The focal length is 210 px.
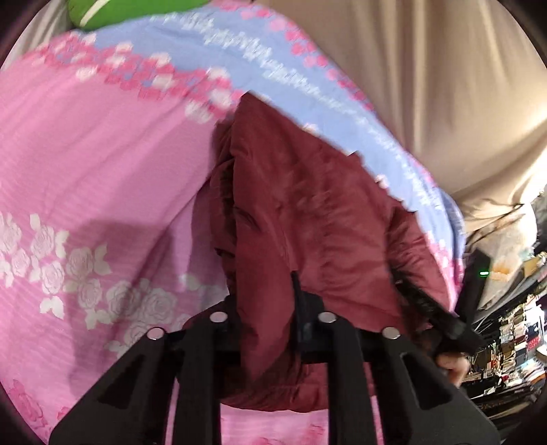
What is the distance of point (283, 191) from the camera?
0.589 feet

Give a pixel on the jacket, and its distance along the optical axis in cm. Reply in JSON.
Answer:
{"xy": [307, 223], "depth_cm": 18.4}

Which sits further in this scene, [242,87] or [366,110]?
[366,110]

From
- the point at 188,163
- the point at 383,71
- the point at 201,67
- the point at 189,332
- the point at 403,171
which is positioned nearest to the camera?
the point at 189,332

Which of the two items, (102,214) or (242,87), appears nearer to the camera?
(102,214)

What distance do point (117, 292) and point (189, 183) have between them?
0.364 ft

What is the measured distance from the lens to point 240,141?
6.26 inches

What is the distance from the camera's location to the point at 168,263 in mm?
140

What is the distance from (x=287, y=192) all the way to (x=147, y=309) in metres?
0.146

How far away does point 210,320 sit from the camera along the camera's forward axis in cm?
7.4

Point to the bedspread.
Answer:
[85, 205]

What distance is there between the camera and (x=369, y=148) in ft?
1.372

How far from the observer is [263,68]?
1.131 ft

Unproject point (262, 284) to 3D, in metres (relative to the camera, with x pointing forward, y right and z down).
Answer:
(0.089, -0.005, 0.027)

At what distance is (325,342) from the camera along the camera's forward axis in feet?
0.226

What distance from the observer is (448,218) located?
1.977ft

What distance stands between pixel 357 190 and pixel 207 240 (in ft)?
0.568

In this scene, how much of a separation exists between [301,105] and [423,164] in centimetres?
53.7

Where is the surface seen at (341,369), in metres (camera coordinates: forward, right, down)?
(0.050, 0.021, 0.044)
